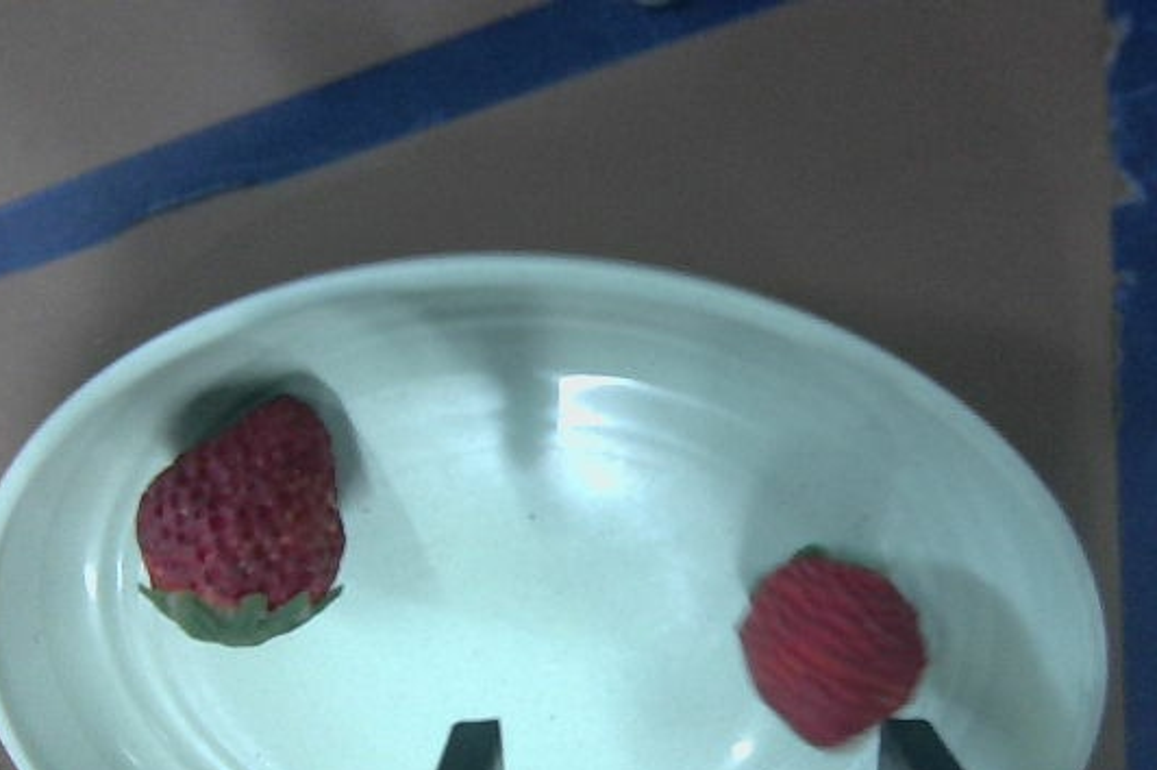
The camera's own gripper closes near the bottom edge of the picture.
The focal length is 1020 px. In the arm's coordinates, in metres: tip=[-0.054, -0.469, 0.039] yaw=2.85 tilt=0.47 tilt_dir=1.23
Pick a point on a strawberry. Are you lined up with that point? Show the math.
Strawberry: pixel (238, 523)
Spot straight below the gripper: (688, 604)
Gap right in the image ~ -0.068 m
Gap up in the image ~ 0.037 m
Image right, in the arm's axes = (cos(yaw), sin(yaw)) = (cos(2.85), sin(2.85)) = (-0.958, 0.287)
Image up, in the arm's axes = (-sin(yaw), cos(yaw)) = (-0.287, -0.958)
Move = gap right * image right + gap up * image up = -0.068 * (-0.958, 0.287) + 0.037 * (-0.287, -0.958) = (0.055, -0.055) m
Target = tip + move = (-0.054, -0.469) + (0.055, -0.055) = (0.001, -0.524) m
Length of the move = sqrt(0.055**2 + (-0.055)**2) = 0.078 m
Lined up (within 0.02 m)? 0.078 >= 0.02, so no
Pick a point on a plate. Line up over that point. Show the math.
Plate: pixel (586, 444)
Spot straight below the gripper: (688, 604)
Gap right in the image ~ -0.018 m
Gap up in the image ~ 0.038 m
Image right, in the arm's axes = (cos(yaw), sin(yaw)) = (cos(2.85), sin(2.85)) = (-0.958, 0.287)
Image up, in the arm's axes = (-sin(yaw), cos(yaw)) = (-0.287, -0.958)
Move = gap right * image right + gap up * image up = -0.018 * (-0.958, 0.287) + 0.038 * (-0.287, -0.958) = (0.006, -0.042) m
Target = tip + move = (-0.054, -0.469) + (0.006, -0.042) = (-0.048, -0.511) m
Length of the move = sqrt(0.006**2 + (-0.042)**2) = 0.042 m
Lined up to begin with (within 0.02 m)? 0.042 >= 0.02, so no
